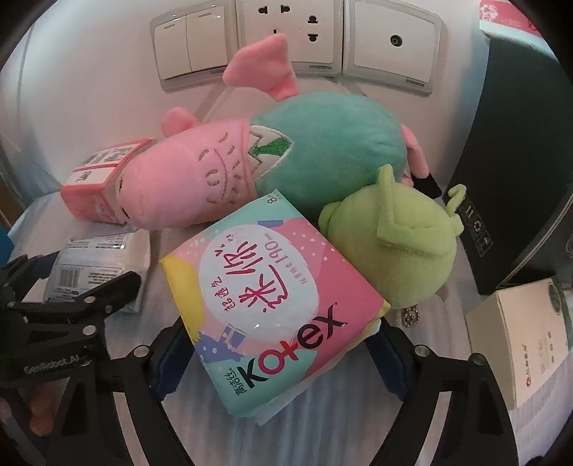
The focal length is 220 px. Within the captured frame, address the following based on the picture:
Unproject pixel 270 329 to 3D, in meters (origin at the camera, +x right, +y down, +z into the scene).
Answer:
(-0.004, 0.029, 0.073)

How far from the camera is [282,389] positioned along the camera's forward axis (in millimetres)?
66

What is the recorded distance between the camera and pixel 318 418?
0.09 meters

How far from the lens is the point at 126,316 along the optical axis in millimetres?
119

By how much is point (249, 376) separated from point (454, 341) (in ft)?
0.42

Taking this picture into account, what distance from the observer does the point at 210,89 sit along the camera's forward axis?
17.6 centimetres

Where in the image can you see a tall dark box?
(519,172)

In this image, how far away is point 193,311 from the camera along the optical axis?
78mm

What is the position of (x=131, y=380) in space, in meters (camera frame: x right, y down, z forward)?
(-0.050, 0.045, 0.051)

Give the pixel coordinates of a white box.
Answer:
[519,333]

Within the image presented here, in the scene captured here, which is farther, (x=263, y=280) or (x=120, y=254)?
(x=120, y=254)

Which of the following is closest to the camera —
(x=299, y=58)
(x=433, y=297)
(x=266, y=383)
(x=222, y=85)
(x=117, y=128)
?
(x=266, y=383)

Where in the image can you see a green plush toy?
(394, 244)

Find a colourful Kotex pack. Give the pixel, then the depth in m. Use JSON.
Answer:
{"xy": [271, 297], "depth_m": 0.078}

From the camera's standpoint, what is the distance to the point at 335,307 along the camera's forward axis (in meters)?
0.07

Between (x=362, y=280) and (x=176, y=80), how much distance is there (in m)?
0.25

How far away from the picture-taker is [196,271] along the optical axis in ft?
0.28

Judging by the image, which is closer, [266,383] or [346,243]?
[266,383]

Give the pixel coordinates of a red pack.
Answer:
(501, 14)

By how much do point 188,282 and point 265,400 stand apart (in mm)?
55

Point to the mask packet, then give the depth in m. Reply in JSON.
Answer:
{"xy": [96, 265], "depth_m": 0.124}

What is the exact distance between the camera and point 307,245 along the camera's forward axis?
0.09 meters

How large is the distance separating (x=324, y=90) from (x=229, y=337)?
0.703 feet
